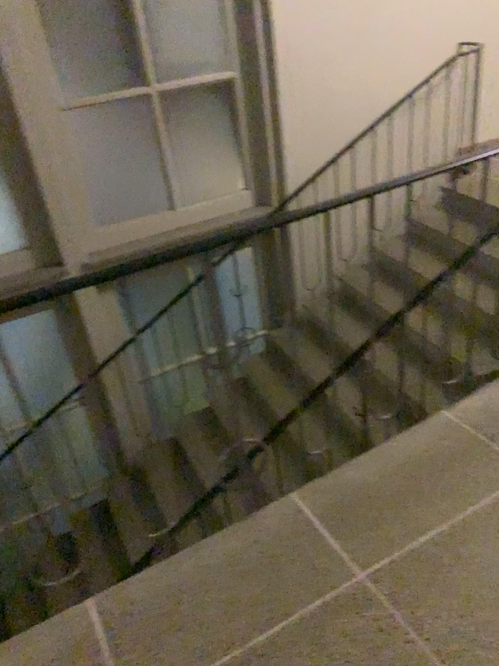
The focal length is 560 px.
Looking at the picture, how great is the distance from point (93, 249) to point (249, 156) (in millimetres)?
1361

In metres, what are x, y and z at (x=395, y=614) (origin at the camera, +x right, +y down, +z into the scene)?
(0.37, 0.73, 1.42)

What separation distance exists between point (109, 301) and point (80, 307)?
22cm

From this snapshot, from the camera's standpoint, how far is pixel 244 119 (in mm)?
4094

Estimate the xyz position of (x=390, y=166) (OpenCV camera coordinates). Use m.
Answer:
(1.17, -1.31, 4.58)

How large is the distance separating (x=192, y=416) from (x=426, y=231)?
2.24 metres

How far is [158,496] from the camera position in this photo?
12.8 ft

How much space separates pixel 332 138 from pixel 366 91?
437 millimetres

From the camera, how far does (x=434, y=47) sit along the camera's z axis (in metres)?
4.36

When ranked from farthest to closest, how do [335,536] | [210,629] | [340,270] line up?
1. [340,270]
2. [335,536]
3. [210,629]

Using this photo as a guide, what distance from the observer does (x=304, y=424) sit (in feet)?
8.87

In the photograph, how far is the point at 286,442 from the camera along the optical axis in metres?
2.74

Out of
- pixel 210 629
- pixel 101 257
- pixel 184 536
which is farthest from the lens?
pixel 101 257

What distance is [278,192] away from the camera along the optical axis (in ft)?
14.0

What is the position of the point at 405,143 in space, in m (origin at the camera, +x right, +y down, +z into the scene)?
(1.30, -1.51, 4.58)

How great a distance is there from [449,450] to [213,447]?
7.91ft

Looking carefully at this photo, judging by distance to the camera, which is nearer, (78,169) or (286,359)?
(78,169)

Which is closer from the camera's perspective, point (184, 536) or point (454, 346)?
point (454, 346)

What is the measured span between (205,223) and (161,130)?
0.75 metres

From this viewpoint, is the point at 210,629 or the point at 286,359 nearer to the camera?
the point at 210,629

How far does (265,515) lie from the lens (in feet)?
5.70

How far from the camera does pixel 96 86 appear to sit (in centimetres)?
362

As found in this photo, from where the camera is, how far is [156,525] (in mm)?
3814
